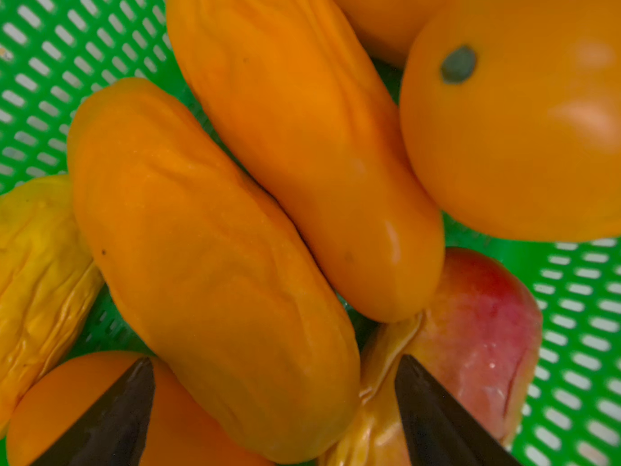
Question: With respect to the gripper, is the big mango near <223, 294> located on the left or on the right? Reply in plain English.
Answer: To bring the tool in line with the big mango near <223, 294>, nudge it left.

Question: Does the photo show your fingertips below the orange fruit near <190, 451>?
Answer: No.

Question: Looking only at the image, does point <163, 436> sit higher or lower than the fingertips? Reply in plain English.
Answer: In the image, point <163, 436> appears lower than the fingertips.

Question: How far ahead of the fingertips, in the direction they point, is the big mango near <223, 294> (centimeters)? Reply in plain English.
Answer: Measured along the approach axis, the fingertips are short of the big mango near <223, 294> by 0.8 cm.

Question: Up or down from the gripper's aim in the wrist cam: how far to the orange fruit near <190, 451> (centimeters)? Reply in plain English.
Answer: In the gripper's frame, the orange fruit near <190, 451> sits relative to its pointing line, up or down, at 2.0 cm down.

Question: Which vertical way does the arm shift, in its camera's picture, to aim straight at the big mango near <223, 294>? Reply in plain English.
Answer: For the jaws to point directly at the big mango near <223, 294>, the camera frame direction is up.

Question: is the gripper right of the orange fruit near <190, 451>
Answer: yes

